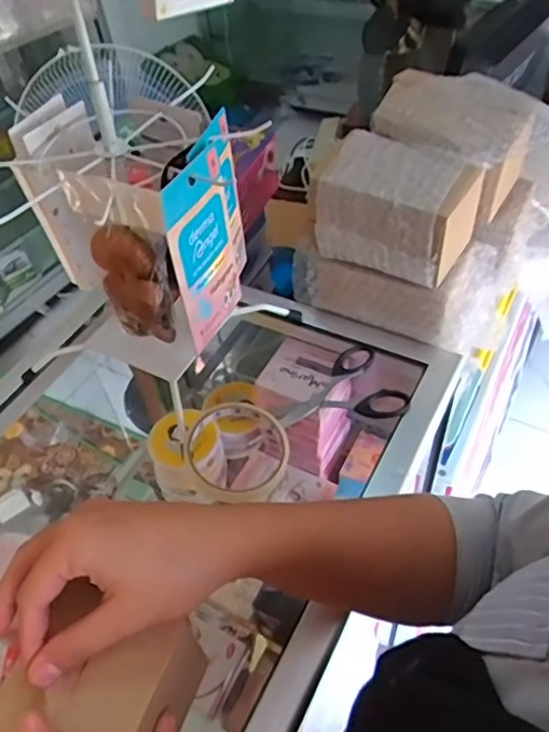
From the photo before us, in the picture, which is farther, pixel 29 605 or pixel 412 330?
pixel 412 330

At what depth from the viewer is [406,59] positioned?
1147 millimetres

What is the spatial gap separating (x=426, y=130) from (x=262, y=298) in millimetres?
228

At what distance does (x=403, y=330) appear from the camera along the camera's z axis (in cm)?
59.0

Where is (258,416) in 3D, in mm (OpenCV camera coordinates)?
(-14, 44, 533)

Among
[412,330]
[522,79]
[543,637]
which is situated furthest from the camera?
[522,79]

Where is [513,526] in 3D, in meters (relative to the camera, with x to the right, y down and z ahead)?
(0.158, 0.106, 0.403)

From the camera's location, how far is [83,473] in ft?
5.563

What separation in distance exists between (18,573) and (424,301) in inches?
15.38

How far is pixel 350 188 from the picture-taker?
0.519m

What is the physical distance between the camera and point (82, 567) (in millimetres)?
321

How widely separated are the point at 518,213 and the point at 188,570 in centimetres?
46.5

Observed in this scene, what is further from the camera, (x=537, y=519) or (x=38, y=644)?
(x=537, y=519)

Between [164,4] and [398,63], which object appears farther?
[398,63]

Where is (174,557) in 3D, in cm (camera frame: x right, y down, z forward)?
(-5.4, 10.3, 33.0)

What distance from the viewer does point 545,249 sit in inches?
33.62

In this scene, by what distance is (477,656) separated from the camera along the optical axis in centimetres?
29.6

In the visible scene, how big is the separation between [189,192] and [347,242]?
0.177 metres

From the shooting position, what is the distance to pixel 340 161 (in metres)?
0.547

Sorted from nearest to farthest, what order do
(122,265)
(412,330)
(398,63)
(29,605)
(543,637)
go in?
1. (543,637)
2. (29,605)
3. (122,265)
4. (412,330)
5. (398,63)

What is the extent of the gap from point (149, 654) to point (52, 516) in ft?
4.483

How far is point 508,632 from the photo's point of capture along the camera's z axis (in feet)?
0.962

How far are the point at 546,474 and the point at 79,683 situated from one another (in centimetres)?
146.5
